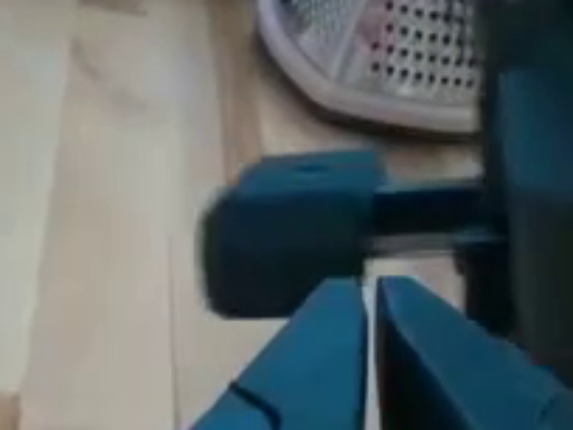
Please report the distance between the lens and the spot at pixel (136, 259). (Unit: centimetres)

31.8 cm

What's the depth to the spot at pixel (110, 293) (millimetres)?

303 mm

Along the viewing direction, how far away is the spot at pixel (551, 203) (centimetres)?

13.8 cm

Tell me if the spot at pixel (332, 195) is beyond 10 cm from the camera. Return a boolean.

True

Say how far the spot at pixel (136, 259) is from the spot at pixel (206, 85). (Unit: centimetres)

12.9 cm

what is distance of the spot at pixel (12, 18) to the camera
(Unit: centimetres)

41.5 cm

